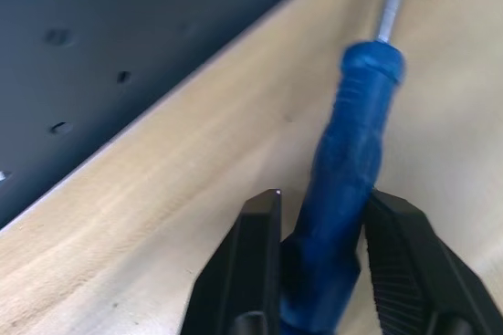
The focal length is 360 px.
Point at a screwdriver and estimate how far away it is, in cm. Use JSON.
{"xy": [319, 270], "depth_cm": 8.7}
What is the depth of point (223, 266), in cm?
6.7
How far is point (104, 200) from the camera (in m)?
0.11
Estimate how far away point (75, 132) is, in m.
0.12
